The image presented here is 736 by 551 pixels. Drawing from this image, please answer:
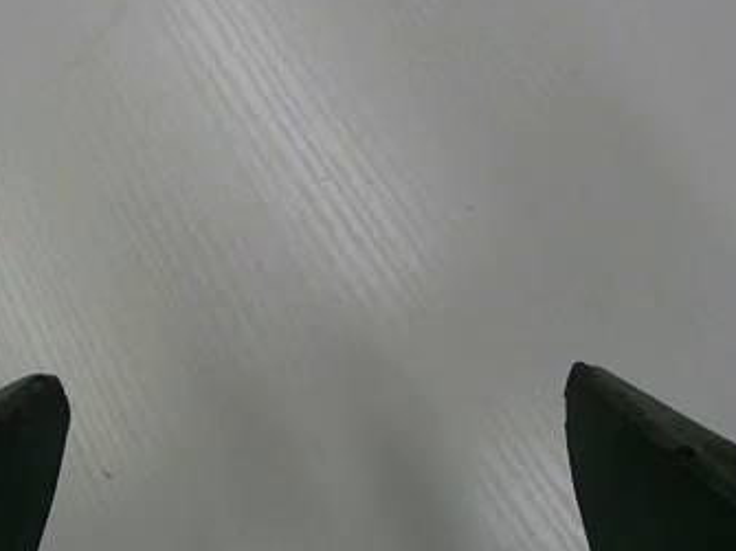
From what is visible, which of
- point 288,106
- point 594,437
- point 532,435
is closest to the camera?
point 594,437

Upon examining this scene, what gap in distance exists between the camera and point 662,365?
0.283 meters

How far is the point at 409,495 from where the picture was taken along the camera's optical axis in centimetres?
27.8

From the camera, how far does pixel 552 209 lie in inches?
11.61

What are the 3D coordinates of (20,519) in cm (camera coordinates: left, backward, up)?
(5.2, -12.7, -3.6)

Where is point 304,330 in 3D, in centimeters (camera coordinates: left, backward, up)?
(2.1, -28.9, -1.8)

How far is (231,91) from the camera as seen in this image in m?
0.307

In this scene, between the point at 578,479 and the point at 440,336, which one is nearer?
the point at 578,479

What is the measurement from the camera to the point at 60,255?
0.297 meters

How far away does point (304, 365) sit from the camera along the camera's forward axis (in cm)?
28.7

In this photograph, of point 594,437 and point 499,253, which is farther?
point 499,253

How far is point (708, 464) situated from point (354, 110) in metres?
0.225

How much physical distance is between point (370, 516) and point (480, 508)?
0.115 ft

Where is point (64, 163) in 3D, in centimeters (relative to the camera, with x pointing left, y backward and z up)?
(10.7, -30.4, 4.0)

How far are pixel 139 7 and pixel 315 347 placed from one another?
0.141 meters

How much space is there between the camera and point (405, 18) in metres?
0.311

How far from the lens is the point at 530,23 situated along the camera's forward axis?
30.9cm

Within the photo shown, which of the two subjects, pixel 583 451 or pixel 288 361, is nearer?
pixel 583 451

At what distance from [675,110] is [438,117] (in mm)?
81

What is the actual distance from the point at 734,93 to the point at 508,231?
0.093 meters

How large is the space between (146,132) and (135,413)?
9.8 cm

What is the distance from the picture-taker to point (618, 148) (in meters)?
0.298

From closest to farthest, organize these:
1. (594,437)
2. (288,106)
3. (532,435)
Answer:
(594,437) → (532,435) → (288,106)
